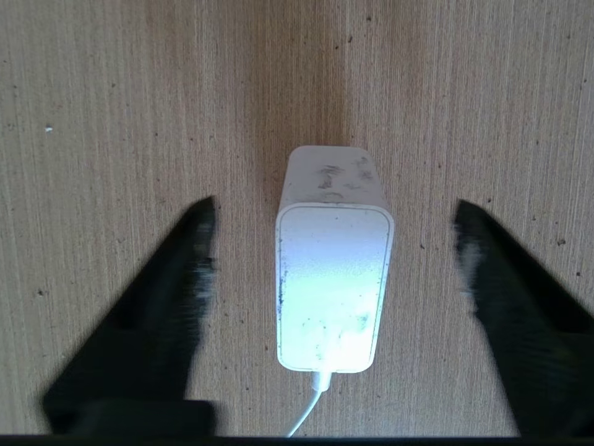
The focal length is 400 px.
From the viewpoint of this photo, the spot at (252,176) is 16.0 centimetres away.
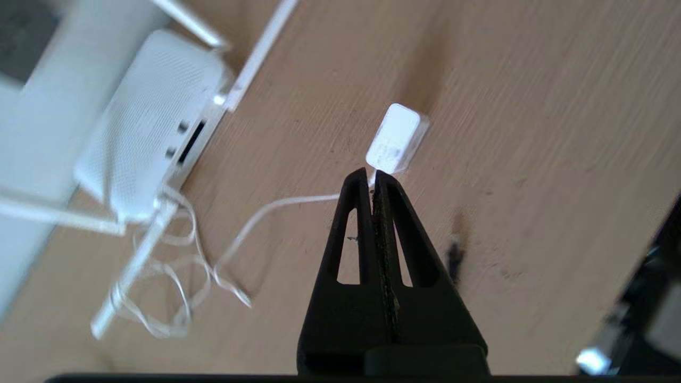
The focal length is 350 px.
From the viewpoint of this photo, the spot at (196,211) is 39.1 centimetres away.
